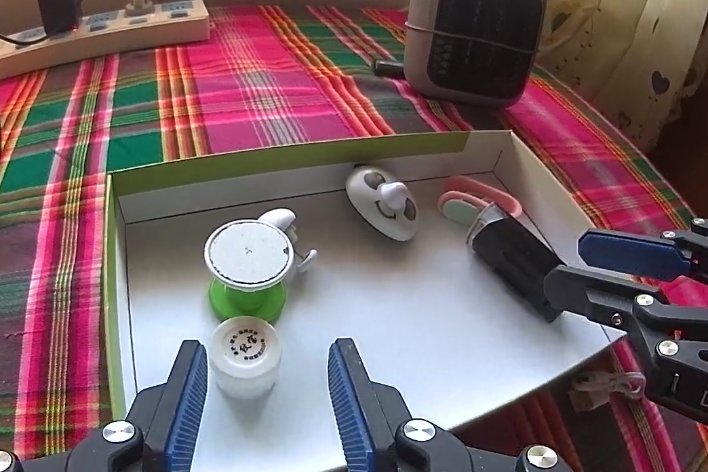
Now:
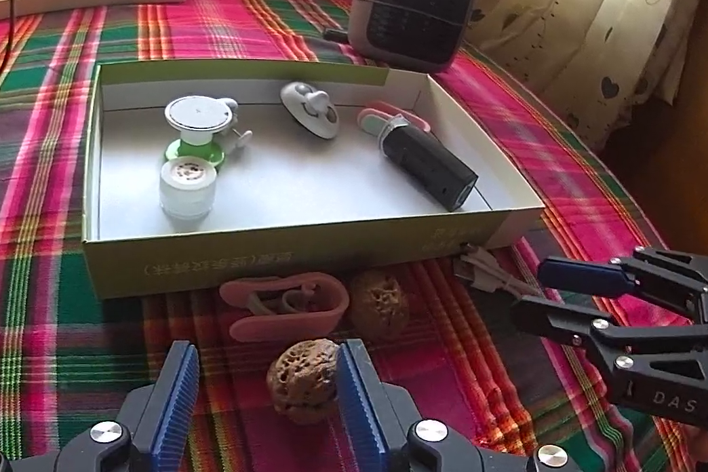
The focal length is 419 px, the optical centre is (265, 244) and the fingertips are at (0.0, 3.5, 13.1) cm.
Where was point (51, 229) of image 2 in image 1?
[82, 414]
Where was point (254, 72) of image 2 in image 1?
[310, 158]
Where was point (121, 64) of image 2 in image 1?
[141, 165]
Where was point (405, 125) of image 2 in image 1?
[499, 218]
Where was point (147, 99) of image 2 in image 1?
[179, 203]
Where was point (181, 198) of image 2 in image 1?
[240, 385]
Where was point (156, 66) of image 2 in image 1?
[186, 164]
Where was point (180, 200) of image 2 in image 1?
[239, 386]
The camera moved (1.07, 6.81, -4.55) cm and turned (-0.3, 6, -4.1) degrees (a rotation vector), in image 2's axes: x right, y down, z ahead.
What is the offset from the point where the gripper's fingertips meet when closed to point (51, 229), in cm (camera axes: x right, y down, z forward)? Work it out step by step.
Same point in image 1: (82, 414)
Lens distortion: too large to triangulate
Depth by eye: about 18.3 cm
Right of the camera: about -10.3 cm
Down from the camera: about -0.7 cm
Offset = (right, down, depth) - fingertips = (-10.3, -0.7, 18.3) - (0.0, 3.5, 13.1) = (-10.3, -4.2, 5.2) cm
Would closing now pinch that exact spot? no
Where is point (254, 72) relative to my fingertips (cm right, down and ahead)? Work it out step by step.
Same point in image 1: (310, 158)
Lens distortion: too large to triangulate
Depth by eye: about 25.5 cm
Right of the camera: about -0.7 cm
Down from the camera: about -11.2 cm
Offset = (right, down, depth) - fingertips = (-0.7, -11.2, 25.5) - (0.0, 3.5, 13.1) = (-0.7, -14.7, 12.4) cm
Would closing now pinch that exact spot? no
